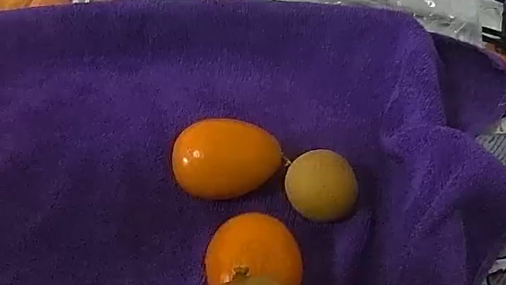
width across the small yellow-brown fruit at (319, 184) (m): 0.026
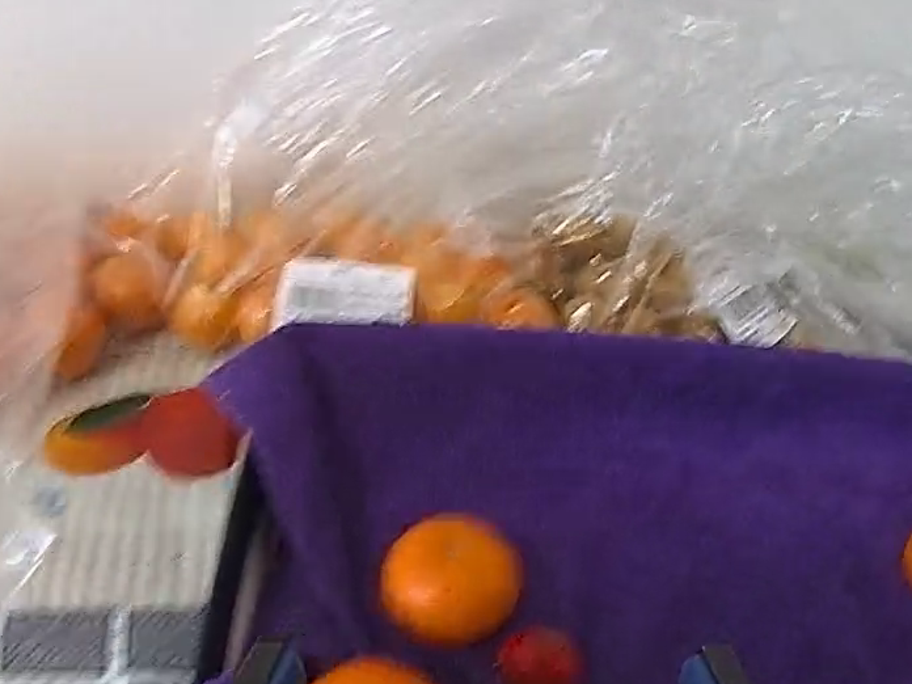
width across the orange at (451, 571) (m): 0.041
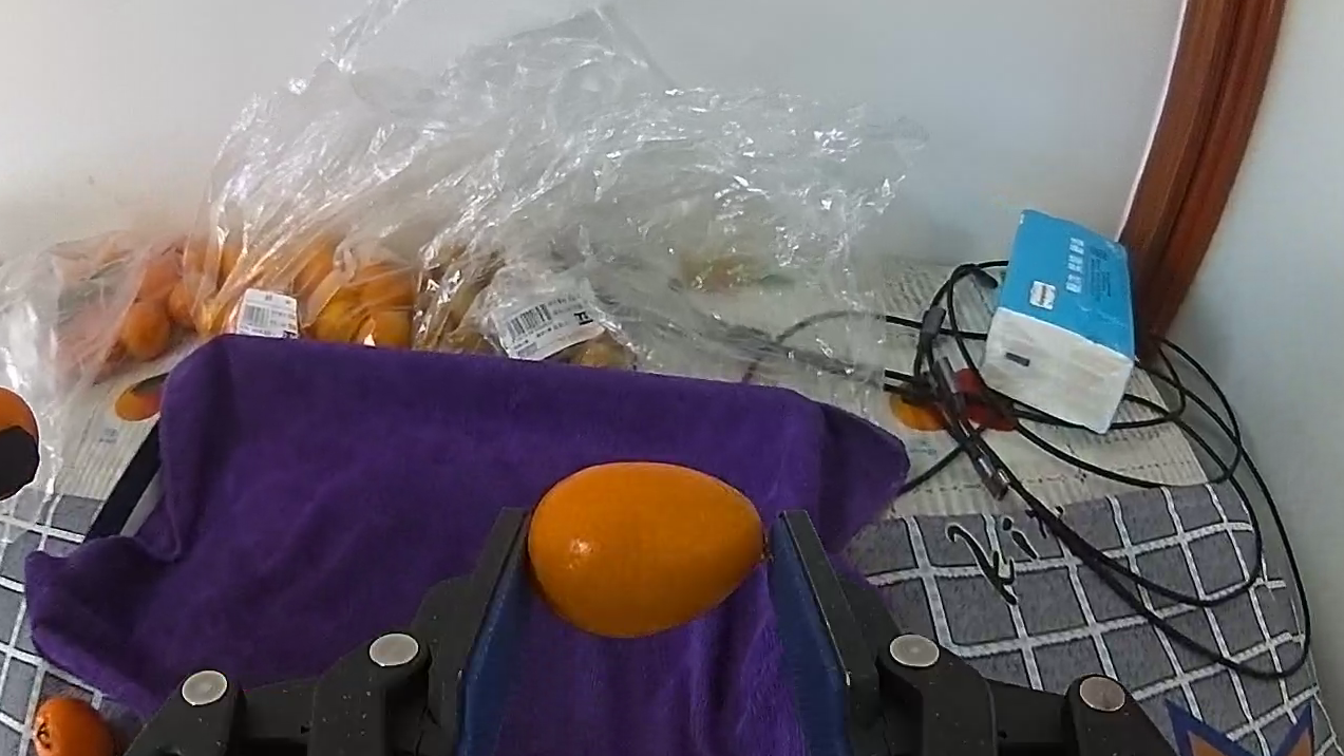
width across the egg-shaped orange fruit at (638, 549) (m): 0.040
